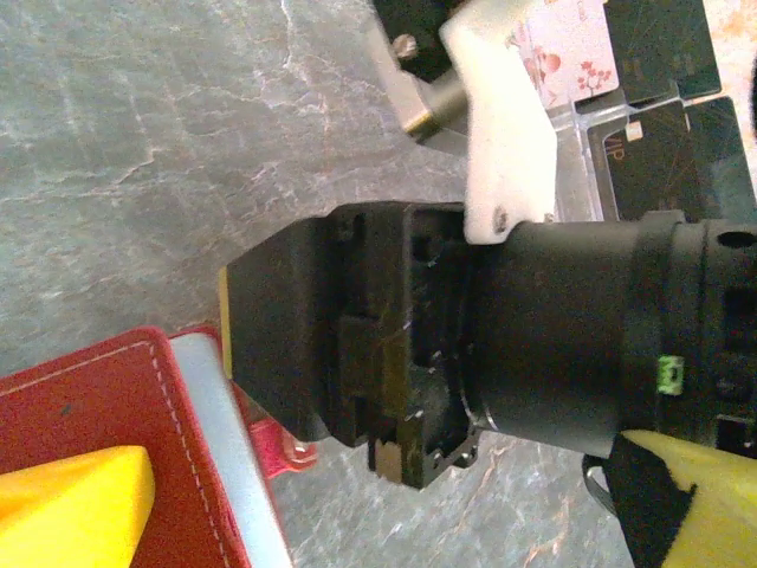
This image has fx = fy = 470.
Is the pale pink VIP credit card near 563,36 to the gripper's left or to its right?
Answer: right
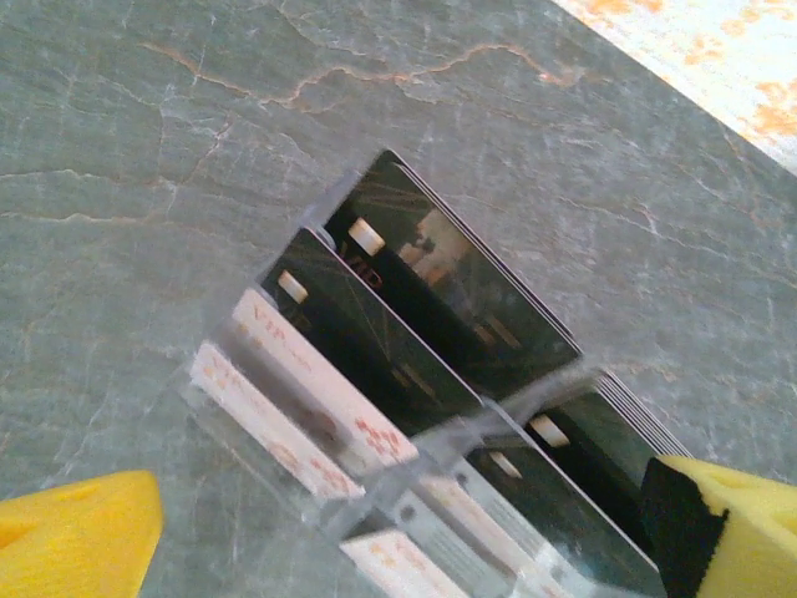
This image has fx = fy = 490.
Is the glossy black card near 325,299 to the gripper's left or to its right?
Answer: left
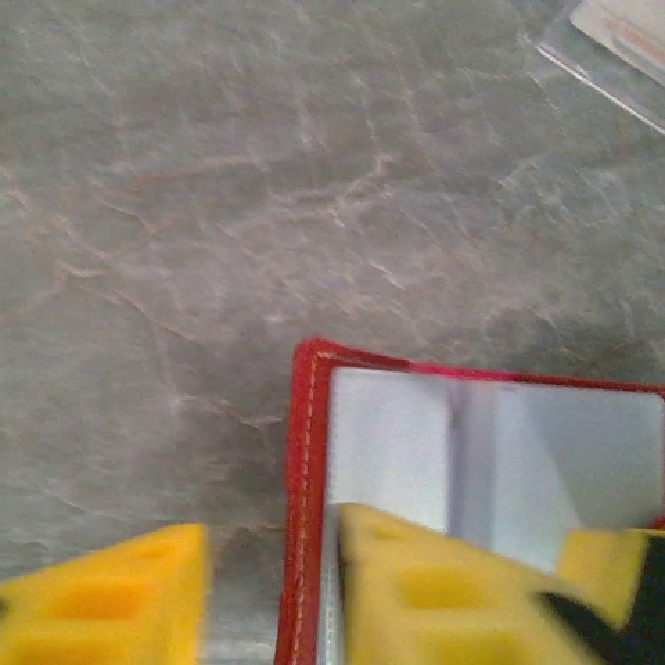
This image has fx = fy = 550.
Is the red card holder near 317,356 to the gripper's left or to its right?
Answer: right
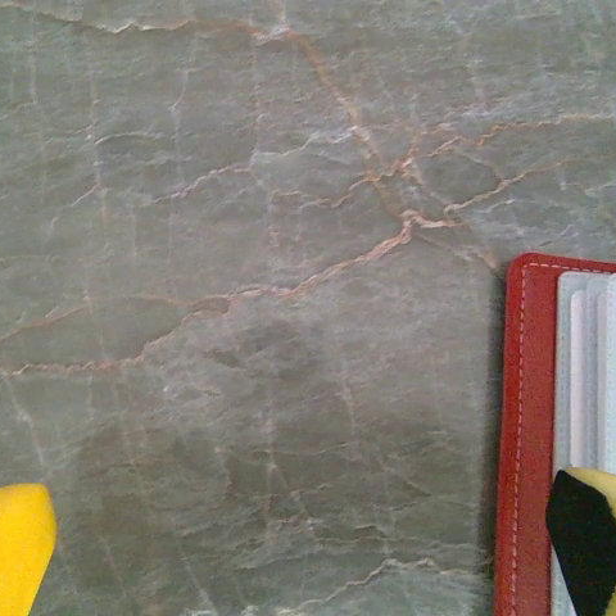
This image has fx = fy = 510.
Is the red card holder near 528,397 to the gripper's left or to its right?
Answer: right
